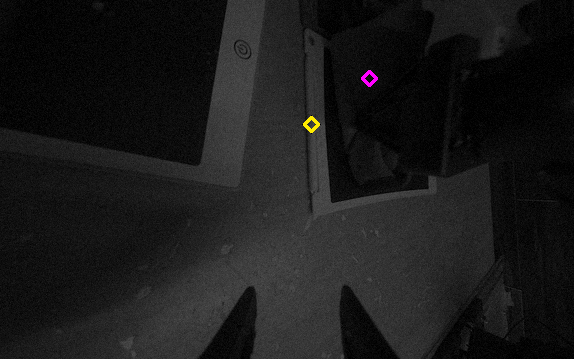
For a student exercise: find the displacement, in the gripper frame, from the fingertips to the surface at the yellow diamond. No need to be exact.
Right by 2 cm, up by 5 cm, forward by 12 cm.
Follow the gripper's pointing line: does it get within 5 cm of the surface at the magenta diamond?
No.
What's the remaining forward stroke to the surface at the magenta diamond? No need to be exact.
Around 13 cm.
